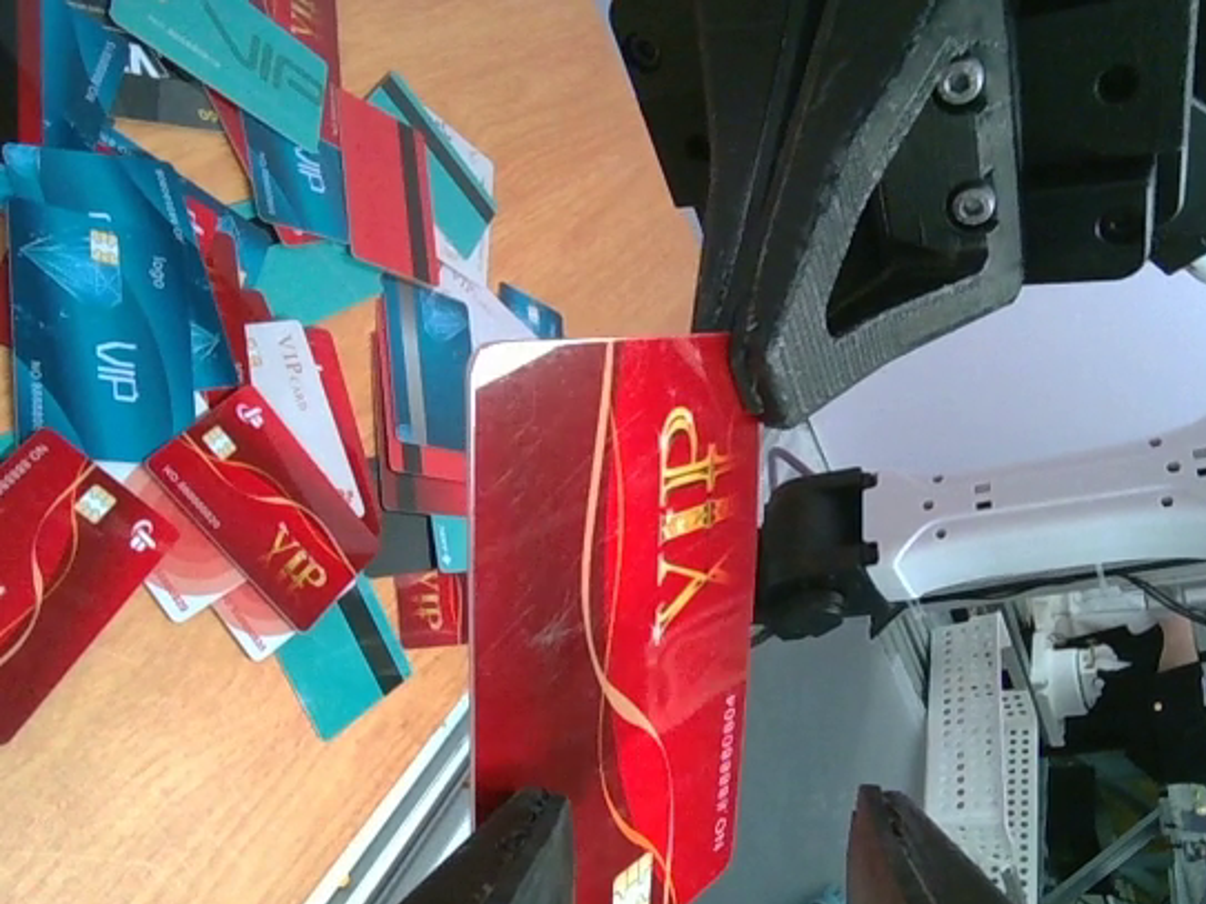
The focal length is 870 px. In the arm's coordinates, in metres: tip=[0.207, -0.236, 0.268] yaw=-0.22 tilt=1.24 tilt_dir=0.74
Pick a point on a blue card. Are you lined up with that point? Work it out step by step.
Blue card: pixel (101, 338)
Going straight down, the gripper lands at: (594, 839)
Offset right in the picture ≈ 0.010 m, ignoring height (the point only appears left of the landing spot because of the viewpoint)
Offset up in the picture ≈ 0.168 m
Picture right, in the arm's axes = (cos(yaw), sin(yaw)) = (cos(-0.22), sin(-0.22)) = (0.976, -0.218)
Picture up, in the arm's axes = (-sin(yaw), cos(yaw)) = (0.218, 0.976)
Move = offset right * picture right + offset up * picture up = 0.010 * (0.976, -0.218) + 0.168 * (0.218, 0.976) = (0.046, 0.162) m
Goal = tip + move = (0.207, -0.236) + (0.046, 0.162) = (0.253, -0.074) m
Distance to move = sqrt(0.046^2 + 0.162^2) = 0.168 m
Lined up (within 0.02 m)? 0.168 >= 0.02, so no
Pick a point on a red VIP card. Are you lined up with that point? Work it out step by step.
Red VIP card: pixel (81, 543)
Going straight down, the gripper lands at: (594, 839)
Offset right in the picture ≈ 0.026 m, ignoring height (the point only appears left of the landing spot because of the viewpoint)
Offset up in the picture ≈ 0.100 m
Picture right, in the arm's axes = (cos(yaw), sin(yaw)) = (cos(-0.22), sin(-0.22)) = (0.976, -0.218)
Picture up, in the arm's axes = (-sin(yaw), cos(yaw)) = (0.218, 0.976)
Move = offset right * picture right + offset up * picture up = 0.026 * (0.976, -0.218) + 0.100 * (0.218, 0.976) = (0.047, 0.092) m
Goal = tip + move = (0.207, -0.236) + (0.047, 0.092) = (0.254, -0.144) m
Distance to move = sqrt(0.047^2 + 0.092^2) = 0.103 m
Lined up (within 0.02 m)? 0.103 >= 0.02, so no
